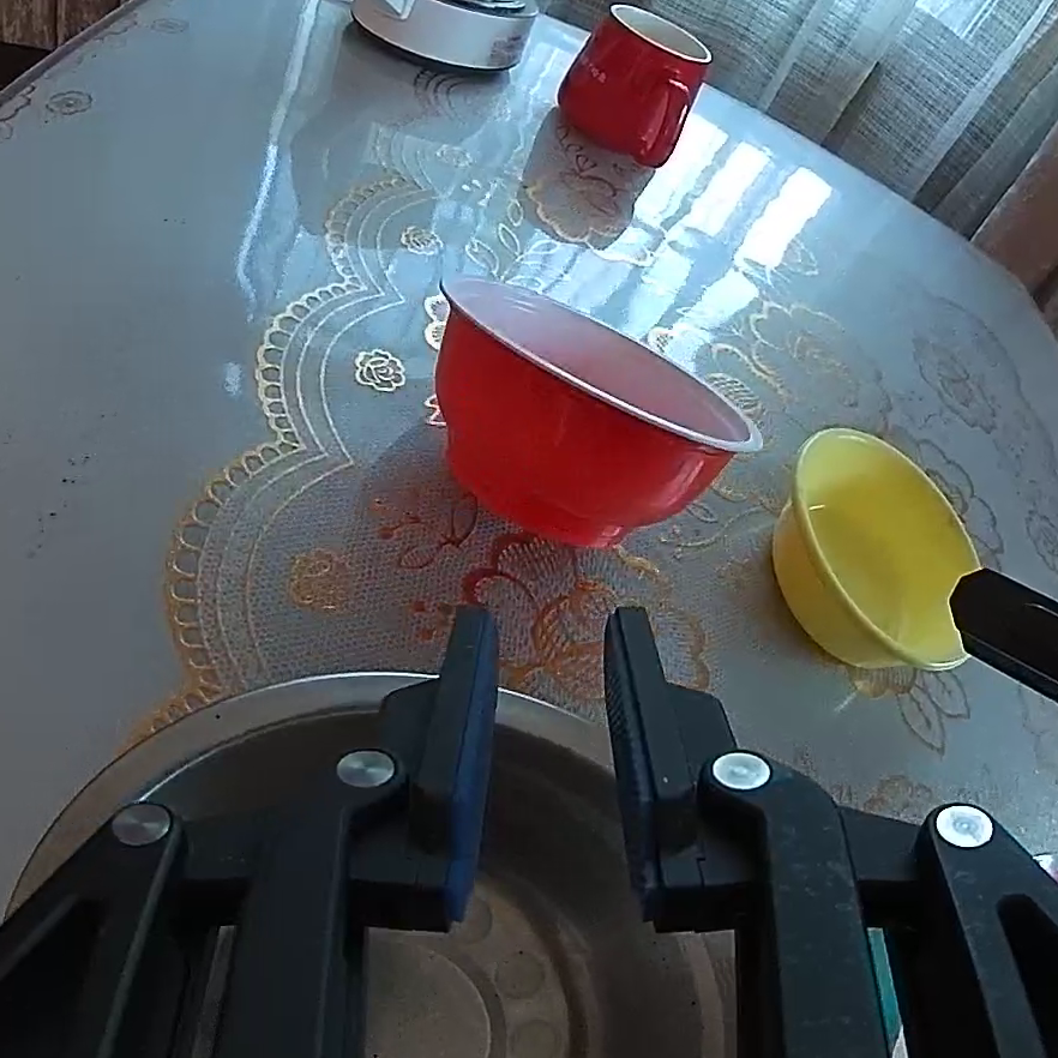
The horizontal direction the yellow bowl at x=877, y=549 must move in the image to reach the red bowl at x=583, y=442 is left.
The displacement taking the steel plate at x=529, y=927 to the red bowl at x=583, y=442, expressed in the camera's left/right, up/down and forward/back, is 0.015 metres to the right, 0.135 metres up and 0.036 metres forward.
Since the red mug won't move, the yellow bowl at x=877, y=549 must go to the left in the image to meet it.
